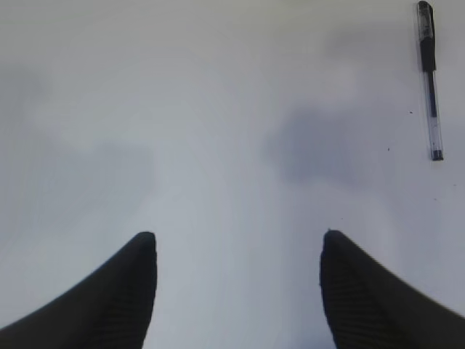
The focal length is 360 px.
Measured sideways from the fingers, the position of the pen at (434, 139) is 18 cm to the right.
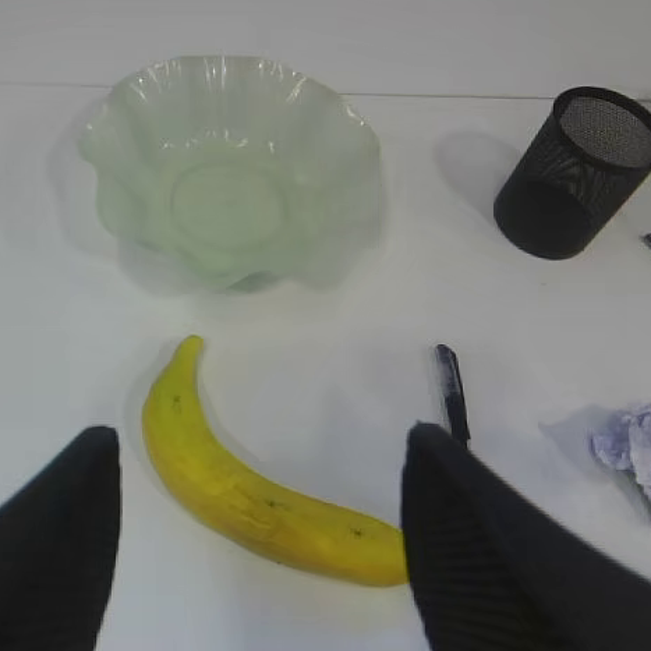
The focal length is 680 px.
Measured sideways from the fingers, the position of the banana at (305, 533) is 3 cm to the right.
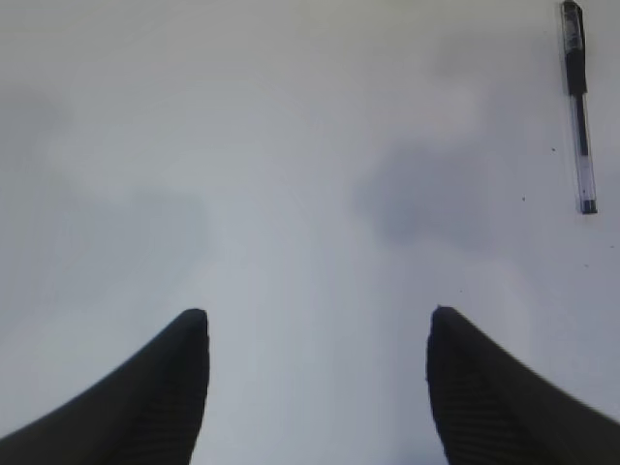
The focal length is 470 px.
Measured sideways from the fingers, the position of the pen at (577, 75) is 18 cm to the right.
